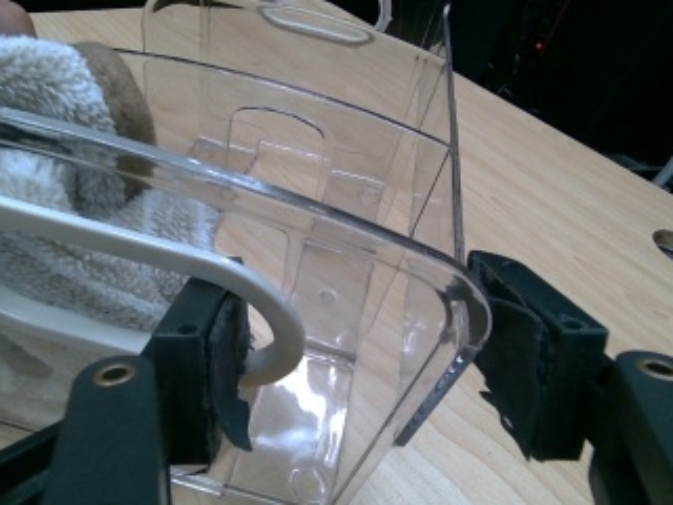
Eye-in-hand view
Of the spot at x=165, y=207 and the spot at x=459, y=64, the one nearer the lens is the spot at x=165, y=207.
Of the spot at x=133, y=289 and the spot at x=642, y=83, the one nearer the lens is the spot at x=133, y=289.
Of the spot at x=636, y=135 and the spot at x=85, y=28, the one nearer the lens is the spot at x=85, y=28.
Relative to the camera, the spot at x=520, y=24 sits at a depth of 1.68 m.
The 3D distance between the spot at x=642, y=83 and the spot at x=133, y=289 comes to 2.01 m.
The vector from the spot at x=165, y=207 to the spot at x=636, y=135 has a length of 2.20 m.
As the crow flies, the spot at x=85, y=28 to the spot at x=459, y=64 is 1.48 m.
